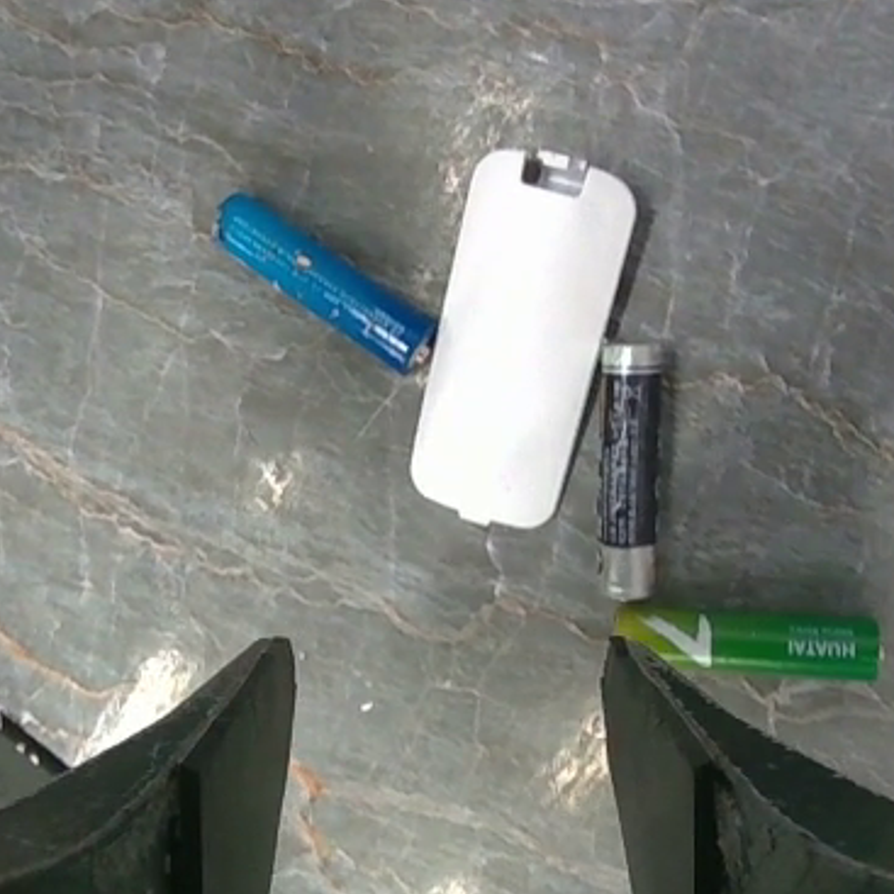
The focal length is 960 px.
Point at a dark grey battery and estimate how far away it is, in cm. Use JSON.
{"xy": [634, 366], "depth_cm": 15.2}
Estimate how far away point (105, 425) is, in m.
0.190
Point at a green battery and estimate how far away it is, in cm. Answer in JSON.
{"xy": [732, 641], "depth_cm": 15.7}
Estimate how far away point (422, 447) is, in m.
0.169
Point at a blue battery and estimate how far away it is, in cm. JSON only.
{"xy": [281, 252], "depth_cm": 16.1}
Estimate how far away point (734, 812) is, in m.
0.084
